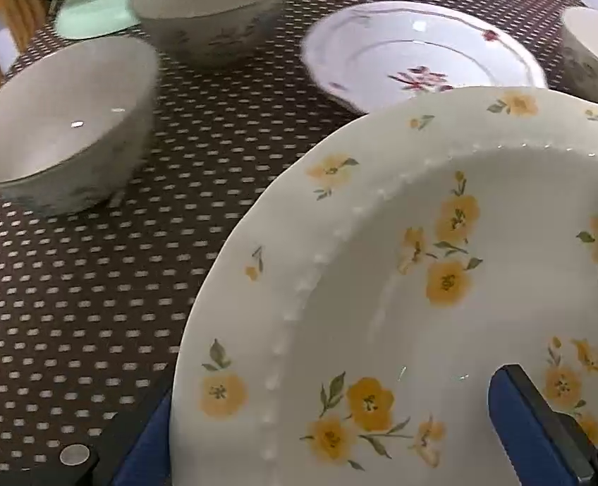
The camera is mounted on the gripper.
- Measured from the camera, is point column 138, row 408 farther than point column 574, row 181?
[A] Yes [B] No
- [B]
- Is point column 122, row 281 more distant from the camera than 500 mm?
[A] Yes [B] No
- [B]
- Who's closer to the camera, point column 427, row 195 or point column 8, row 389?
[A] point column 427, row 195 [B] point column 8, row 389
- [A]
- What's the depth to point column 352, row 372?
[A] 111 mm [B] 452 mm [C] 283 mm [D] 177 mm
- [A]
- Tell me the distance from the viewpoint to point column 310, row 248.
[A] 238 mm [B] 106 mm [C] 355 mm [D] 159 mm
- [B]
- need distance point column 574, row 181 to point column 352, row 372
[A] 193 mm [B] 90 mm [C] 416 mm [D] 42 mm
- [B]
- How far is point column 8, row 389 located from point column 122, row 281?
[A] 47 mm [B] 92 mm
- [B]
